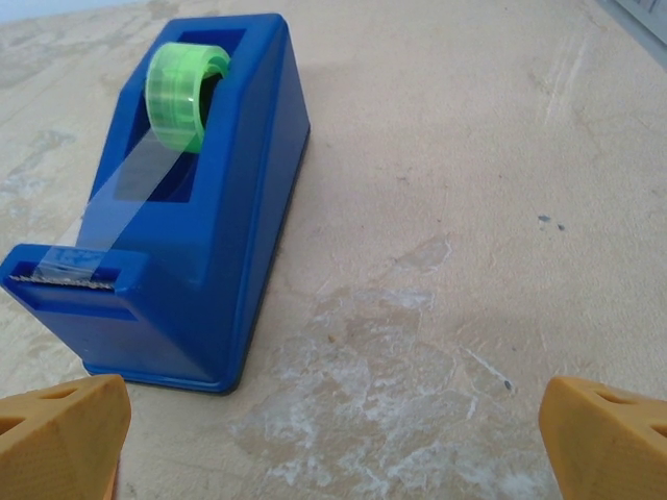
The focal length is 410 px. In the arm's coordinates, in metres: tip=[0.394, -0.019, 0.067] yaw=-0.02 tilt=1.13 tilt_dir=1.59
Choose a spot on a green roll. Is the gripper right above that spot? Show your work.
Green roll: pixel (188, 90)
Spot straight below the gripper: (349, 448)
Gap right in the picture ~ -0.049 m
Gap up in the picture ~ 0.098 m
Picture right, in the arm's axes = (cos(yaw), sin(yaw)) = (cos(-0.02), sin(-0.02)) = (1.000, -0.020)
Picture up, in the arm's axes = (-sin(yaw), cos(yaw)) = (0.020, 1.000)
Move = gap right * picture right + gap up * picture up = -0.049 * (1.000, -0.020) + 0.098 * (0.020, 1.000) = (-0.047, 0.099) m
Target = tip + move = (0.394, -0.019) + (-0.047, 0.099) = (0.347, 0.080) m
Length of the move = sqrt((-0.047)**2 + 0.099**2) = 0.110 m
Lined up (within 0.02 m)? 0.110 >= 0.02, so no
